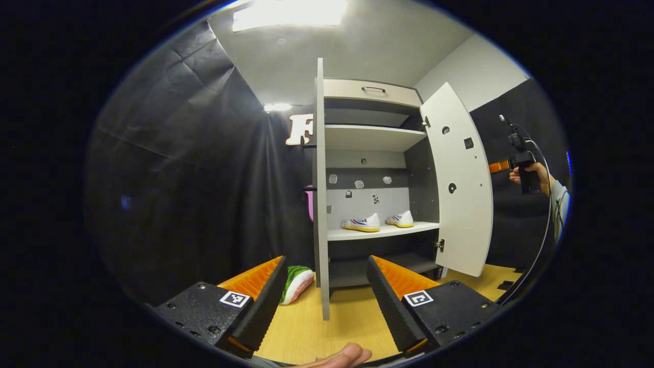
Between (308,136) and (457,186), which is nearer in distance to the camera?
(457,186)

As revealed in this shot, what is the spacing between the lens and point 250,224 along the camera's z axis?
0.87m

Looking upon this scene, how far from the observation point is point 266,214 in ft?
3.40

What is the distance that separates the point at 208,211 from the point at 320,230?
20.37 inches

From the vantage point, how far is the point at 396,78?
1.44 meters

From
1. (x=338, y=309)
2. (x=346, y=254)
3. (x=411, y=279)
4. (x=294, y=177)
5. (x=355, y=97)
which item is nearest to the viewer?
(x=411, y=279)

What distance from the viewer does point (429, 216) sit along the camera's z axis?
0.60 m

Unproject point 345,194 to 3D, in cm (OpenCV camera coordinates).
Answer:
(9.1, 4.7, 77.9)

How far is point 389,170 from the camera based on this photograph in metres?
0.81

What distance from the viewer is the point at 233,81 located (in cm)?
57.8

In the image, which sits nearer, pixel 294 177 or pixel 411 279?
pixel 411 279

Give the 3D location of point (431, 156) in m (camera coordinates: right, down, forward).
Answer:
(0.448, -0.145, 0.577)

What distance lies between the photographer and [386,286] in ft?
0.29

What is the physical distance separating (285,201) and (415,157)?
842mm

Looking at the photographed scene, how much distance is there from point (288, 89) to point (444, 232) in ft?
4.82

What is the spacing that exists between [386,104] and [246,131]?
30.54 inches

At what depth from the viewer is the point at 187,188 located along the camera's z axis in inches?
15.53

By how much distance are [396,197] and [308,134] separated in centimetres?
76.7

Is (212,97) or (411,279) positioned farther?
(212,97)

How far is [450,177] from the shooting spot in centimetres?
46.3

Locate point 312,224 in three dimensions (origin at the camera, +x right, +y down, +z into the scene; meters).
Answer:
(-0.093, 0.287, 1.061)

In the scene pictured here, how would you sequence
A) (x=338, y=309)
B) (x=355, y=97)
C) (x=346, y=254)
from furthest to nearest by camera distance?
(x=346, y=254) > (x=355, y=97) > (x=338, y=309)

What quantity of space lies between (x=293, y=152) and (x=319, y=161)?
34.87 inches
